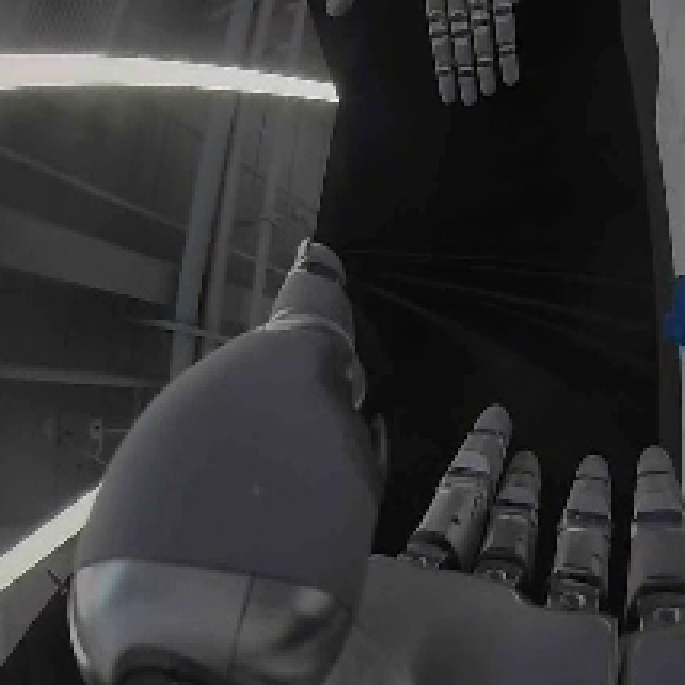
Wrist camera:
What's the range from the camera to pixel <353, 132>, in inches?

Roughly 67.9 in.

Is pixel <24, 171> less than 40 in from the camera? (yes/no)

No.

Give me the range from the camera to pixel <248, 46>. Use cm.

Roughly 256.6 cm.

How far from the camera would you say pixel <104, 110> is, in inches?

Roughly 88.3 in.

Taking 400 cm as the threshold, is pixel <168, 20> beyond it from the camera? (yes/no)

No.

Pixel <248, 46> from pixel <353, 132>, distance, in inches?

Roughly 54.3 in.

